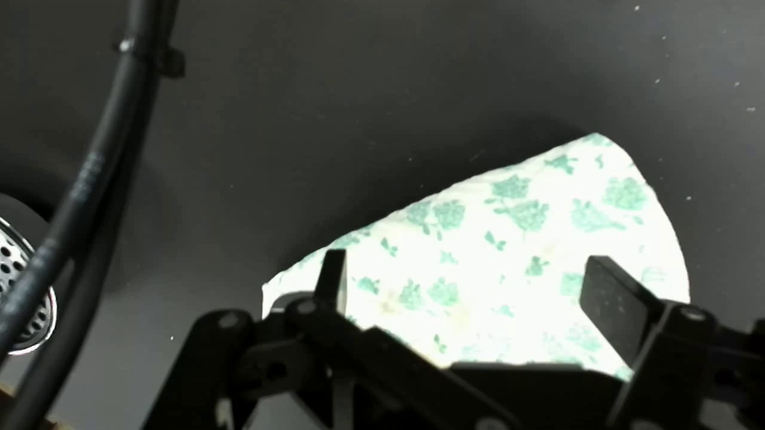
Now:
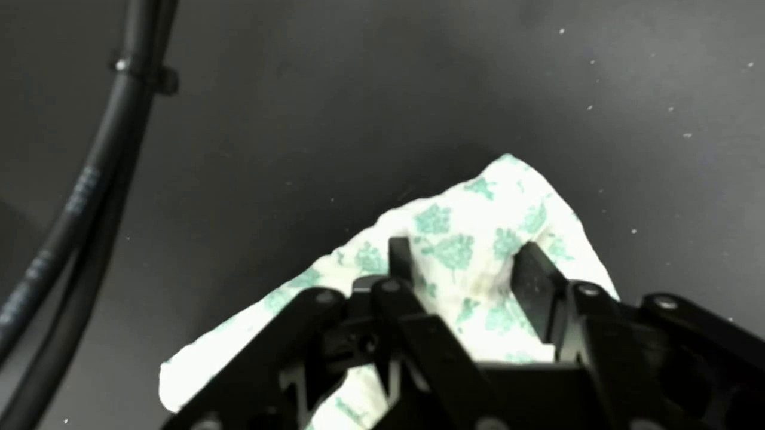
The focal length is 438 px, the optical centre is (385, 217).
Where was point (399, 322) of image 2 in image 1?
on the gripper
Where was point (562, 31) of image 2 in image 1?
[636, 8]
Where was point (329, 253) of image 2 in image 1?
[401, 208]
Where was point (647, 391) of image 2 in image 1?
on the gripper
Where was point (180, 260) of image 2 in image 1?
[277, 208]
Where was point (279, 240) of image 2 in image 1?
[362, 194]
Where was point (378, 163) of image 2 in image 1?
[455, 128]
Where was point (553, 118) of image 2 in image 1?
[622, 90]
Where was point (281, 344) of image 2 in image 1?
on the gripper
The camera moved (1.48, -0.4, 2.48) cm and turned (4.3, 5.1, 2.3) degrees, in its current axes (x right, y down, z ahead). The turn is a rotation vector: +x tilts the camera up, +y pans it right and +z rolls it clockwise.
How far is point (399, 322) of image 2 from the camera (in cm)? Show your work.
Match in image 1: it moves with the camera, so can't triangulate
Depth: about 10.2 cm
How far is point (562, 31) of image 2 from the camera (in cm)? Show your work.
Match in image 1: (636, 8)
Lens distortion: small
Without the rotation = (636, 8) rotated by (-4.3, -5.1, -2.3) degrees = (573, 47)
Parallax in y = 47 - 31 = 16 px
Pixels from centre = 47 - 217 = -170 px
Depth = (focal length * move down - pixels from centre * move ahead) / parallax = (438 * (-0.4) - (-170) * 2.48) / 16 = (-175.2 - (-421.6)) / 16 = 246.4 / 16 = 15.4 cm
